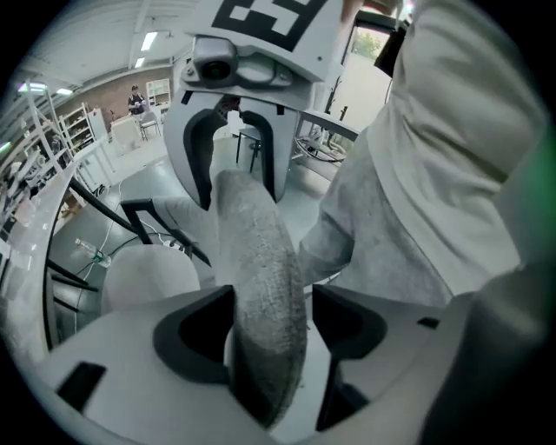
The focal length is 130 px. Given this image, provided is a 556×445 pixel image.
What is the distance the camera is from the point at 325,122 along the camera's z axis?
3.543 ft

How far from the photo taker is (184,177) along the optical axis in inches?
4.21
